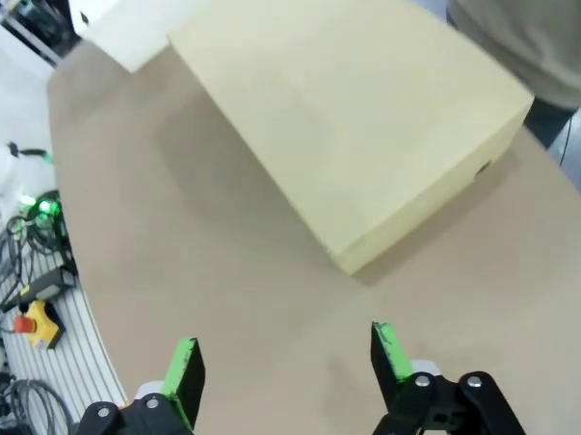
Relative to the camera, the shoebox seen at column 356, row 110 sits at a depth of 0.26 m.
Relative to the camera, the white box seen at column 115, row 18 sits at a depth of 0.43 m.
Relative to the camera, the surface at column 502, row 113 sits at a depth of 0.23 m.
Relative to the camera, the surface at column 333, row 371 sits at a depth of 0.33 m.
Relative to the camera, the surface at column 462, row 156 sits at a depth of 0.23 m.
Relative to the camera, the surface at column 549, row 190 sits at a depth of 0.31 m.
